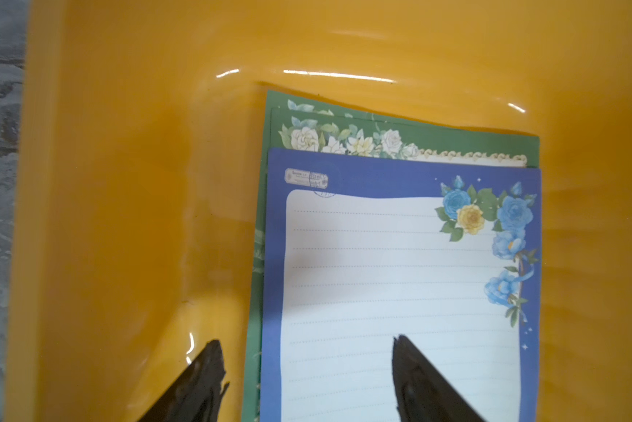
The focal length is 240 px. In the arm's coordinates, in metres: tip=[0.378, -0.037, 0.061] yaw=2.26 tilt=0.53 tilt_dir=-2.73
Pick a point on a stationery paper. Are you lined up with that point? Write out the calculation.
Stationery paper: at (381, 273)
Where the gripper would land: (298, 313)
Gap right in the image ≈ 0.047 m
Gap up in the image ≈ 0.018 m
Image right, in the arm's axes = (cos(yaw), sin(yaw)) = (cos(2.26), sin(2.26)) = (-0.636, 0.772)
Image up, in the arm's axes = (-sin(yaw), cos(yaw)) = (-0.772, -0.636)
Move = gap right × image right + gap up × image up = 0.047 × (-0.636, 0.772) + 0.018 × (-0.772, -0.636) = (-0.044, 0.025) m
New position = tip + move = (0.378, -0.037) + (-0.044, 0.025) = (0.334, -0.012) m
Length of the move = √((-0.044)² + 0.025²) = 0.051 m
Lined up (within 0.02 m)? 0.051 ≥ 0.02, so no
